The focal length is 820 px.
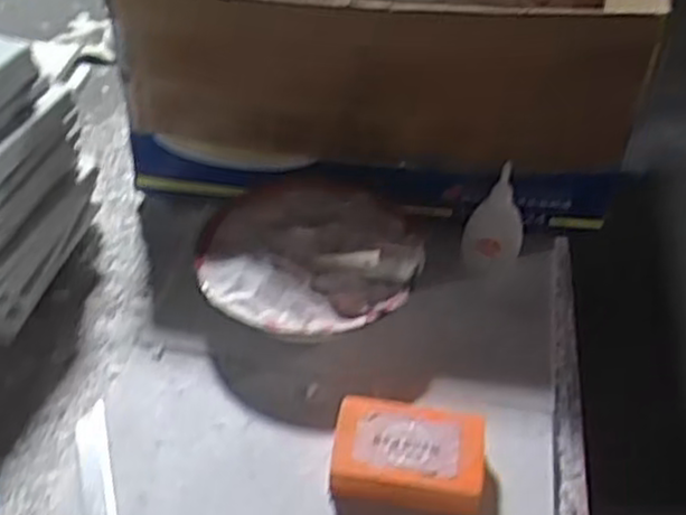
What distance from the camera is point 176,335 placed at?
1.996ft

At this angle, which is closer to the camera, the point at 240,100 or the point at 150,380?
the point at 150,380

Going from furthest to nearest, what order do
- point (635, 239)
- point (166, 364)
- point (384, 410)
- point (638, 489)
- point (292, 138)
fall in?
point (635, 239) → point (638, 489) → point (292, 138) → point (166, 364) → point (384, 410)

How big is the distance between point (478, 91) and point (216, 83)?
0.657ft

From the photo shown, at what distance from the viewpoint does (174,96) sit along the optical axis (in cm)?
64.9

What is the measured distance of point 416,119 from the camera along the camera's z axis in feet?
2.073

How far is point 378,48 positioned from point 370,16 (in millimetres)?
25

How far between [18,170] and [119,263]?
0.463 feet

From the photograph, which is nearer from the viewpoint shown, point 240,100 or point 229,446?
point 229,446

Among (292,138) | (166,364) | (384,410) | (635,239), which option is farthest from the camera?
(635,239)

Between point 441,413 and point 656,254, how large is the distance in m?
1.398

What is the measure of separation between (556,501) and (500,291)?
7.85 inches

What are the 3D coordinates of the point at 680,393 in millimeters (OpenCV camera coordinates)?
(668, 269, 1661)

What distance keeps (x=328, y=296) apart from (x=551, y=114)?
215 millimetres

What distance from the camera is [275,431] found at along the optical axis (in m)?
0.547

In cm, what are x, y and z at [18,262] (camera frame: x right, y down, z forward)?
(-23.7, 0.4, 59.0)

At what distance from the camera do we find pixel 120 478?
20.68 inches

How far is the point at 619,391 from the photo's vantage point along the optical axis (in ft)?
5.458

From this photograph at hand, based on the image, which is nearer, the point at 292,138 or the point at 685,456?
the point at 292,138

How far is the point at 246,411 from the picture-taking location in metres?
0.561

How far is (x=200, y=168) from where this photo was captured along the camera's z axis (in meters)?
0.699

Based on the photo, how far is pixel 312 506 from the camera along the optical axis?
19.77 inches

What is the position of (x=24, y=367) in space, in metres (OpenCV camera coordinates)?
(-0.237, 0.082, 0.601)
